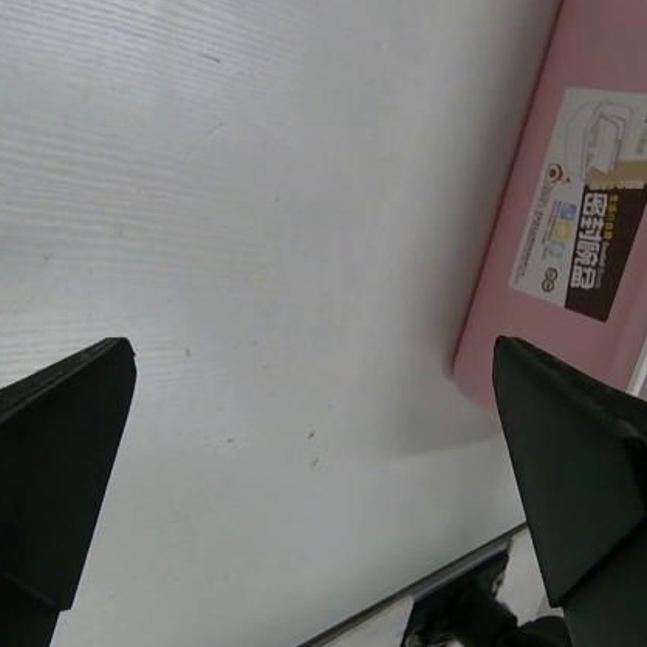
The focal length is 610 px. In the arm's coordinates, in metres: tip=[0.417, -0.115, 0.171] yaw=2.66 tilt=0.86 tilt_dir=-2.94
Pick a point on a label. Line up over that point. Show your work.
Label: pixel (601, 167)
Spot straight below the gripper: (77, 221)
Error right in the image ≈ 0.321 m
Error up in the image ≈ -0.012 m (measured in the arm's xy plane; from this camera angle, the point appears above the landing spot)
Image right, in the arm's axes = (cos(yaw), sin(yaw)) = (cos(2.66), sin(2.66)) = (-0.886, 0.463)
Image up, in the arm's axes = (-sin(yaw), cos(yaw)) = (-0.463, -0.886)
Move = error right × image right + error up × image up = 0.321 × (-0.886, 0.463) + (-0.012) × (-0.463, -0.886) = (-0.279, 0.159) m
Goal = tip + move = (0.417, -0.115) + (-0.279, 0.159) = (0.138, 0.044) m
Distance to move = √((-0.279)² + 0.159²) = 0.321 m
Lined up already (within 0.02 m)? 0.321 ≥ 0.02, so no
